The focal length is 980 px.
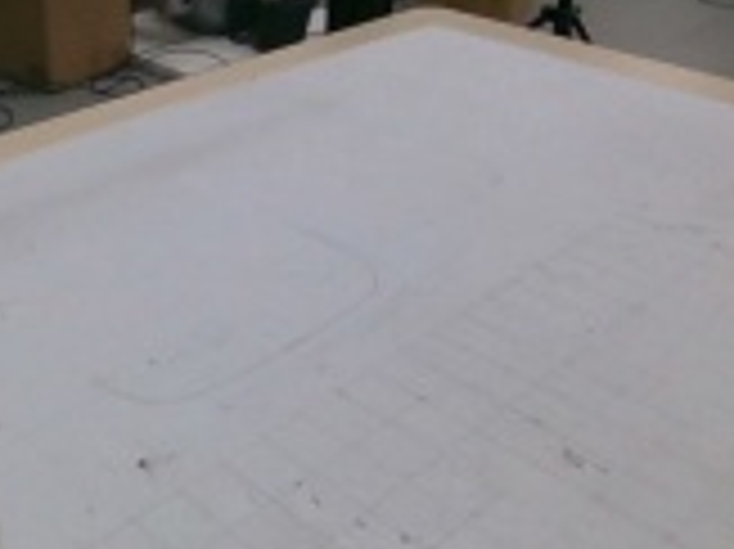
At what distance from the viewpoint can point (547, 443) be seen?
357 millimetres

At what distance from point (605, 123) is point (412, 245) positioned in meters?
0.21

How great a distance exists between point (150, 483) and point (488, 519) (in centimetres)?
11.0

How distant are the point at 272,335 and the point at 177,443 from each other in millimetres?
76

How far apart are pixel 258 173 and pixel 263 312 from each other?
5.53 inches

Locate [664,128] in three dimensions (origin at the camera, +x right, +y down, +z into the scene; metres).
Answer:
(0.174, -0.087, 0.626)

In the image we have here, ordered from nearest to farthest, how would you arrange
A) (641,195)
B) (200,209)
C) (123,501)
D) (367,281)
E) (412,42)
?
1. (123,501)
2. (367,281)
3. (200,209)
4. (641,195)
5. (412,42)

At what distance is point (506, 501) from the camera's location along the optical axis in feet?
1.08

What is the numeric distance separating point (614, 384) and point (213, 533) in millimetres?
171

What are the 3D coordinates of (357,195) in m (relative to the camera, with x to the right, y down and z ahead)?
(-0.006, -0.041, 0.515)

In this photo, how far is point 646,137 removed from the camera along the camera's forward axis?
610mm

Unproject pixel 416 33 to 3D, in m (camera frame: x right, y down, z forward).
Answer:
(0.035, -0.183, 0.765)

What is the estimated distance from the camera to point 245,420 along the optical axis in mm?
349

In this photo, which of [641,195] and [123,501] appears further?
[641,195]

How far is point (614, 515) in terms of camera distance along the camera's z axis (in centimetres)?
32.8

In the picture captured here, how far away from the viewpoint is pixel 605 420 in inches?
14.60

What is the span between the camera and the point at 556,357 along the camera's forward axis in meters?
0.40

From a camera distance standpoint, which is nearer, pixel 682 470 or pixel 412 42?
pixel 682 470

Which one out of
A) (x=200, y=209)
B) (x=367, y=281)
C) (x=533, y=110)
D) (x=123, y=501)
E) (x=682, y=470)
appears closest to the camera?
(x=123, y=501)

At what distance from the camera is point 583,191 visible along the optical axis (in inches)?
21.19

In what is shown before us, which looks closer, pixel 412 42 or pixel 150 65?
pixel 412 42

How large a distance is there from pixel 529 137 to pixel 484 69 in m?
0.12

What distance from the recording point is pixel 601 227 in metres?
0.51
